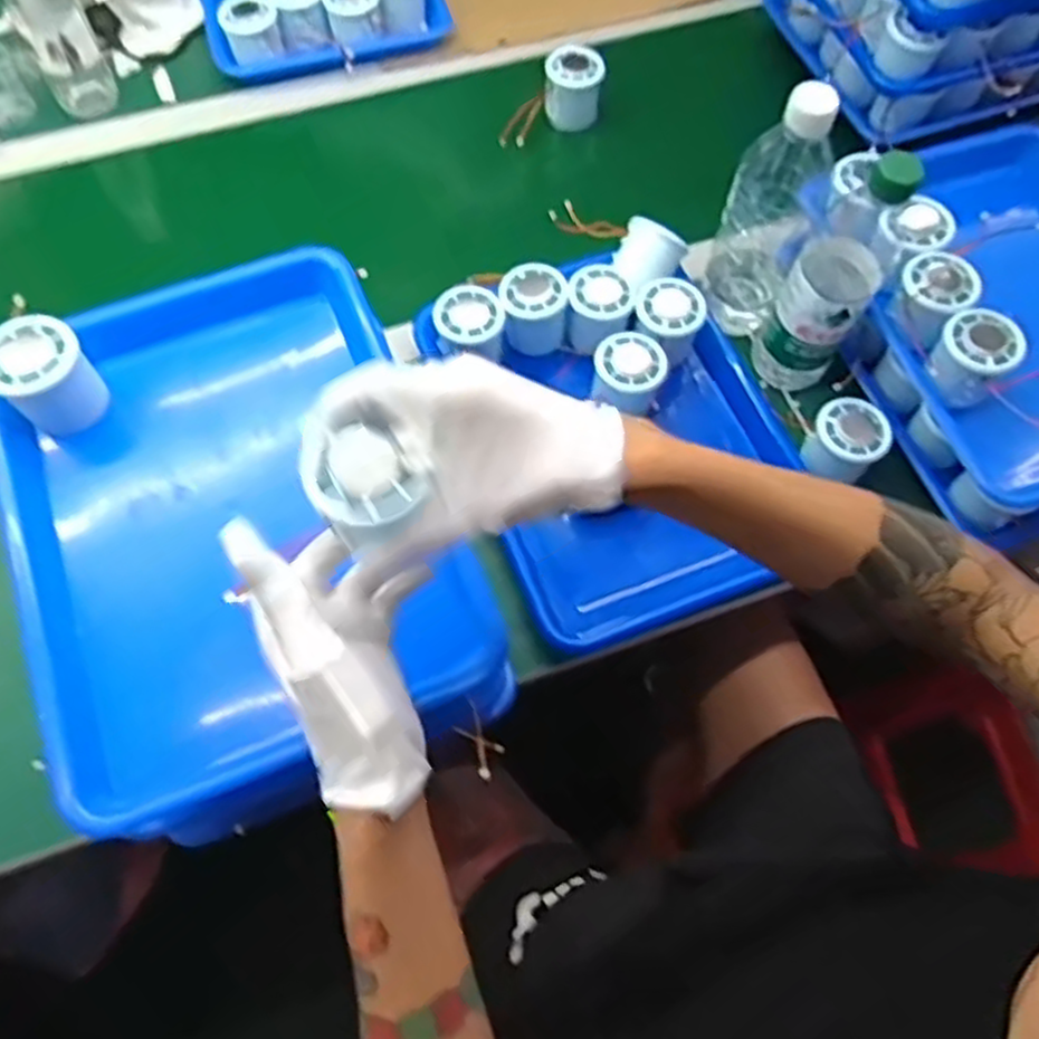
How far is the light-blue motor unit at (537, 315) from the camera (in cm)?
73.0
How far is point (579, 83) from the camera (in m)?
0.832
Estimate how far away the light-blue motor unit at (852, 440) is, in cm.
67.3
